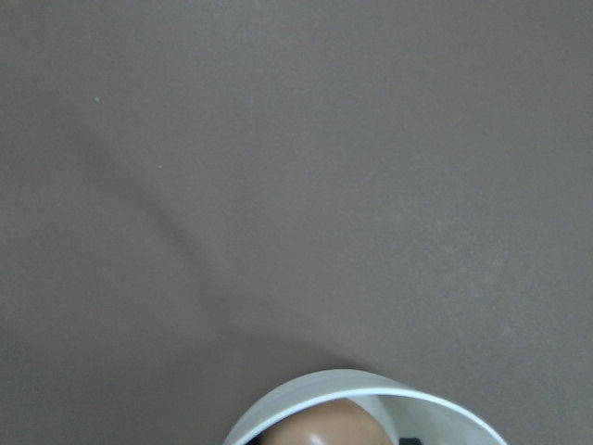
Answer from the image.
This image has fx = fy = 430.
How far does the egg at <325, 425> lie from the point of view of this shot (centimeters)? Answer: 14.1 centimeters
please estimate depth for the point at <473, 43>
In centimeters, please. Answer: 18.3 centimeters
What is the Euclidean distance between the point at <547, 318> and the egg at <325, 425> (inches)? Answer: 4.7 inches
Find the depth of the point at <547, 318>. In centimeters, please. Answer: 19.6 centimeters
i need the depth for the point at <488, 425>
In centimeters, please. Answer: 19.2 centimeters
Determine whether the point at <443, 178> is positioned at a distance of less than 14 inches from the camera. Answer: yes
